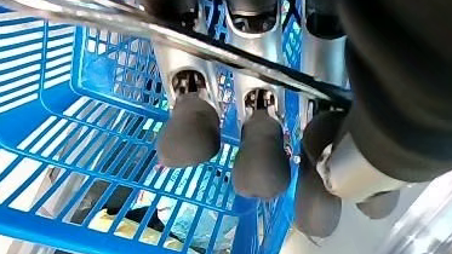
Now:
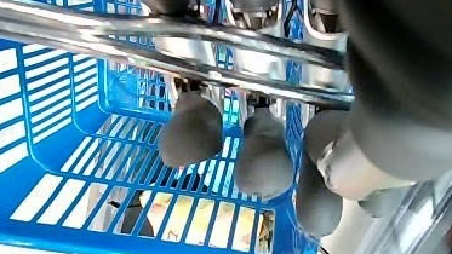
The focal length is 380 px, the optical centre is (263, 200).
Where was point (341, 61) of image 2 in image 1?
moved
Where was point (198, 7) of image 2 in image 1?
on the gripper
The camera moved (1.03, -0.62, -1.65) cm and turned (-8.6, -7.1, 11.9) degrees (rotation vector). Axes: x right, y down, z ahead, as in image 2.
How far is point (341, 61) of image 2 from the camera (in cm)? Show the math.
Same point in image 1: it moved, so can't triangulate
Depth by eye ≈ 11.5 cm
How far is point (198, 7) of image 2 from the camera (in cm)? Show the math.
Same point in image 1: it moves with the camera, so can't triangulate
Depth by eye ≈ 10.3 cm
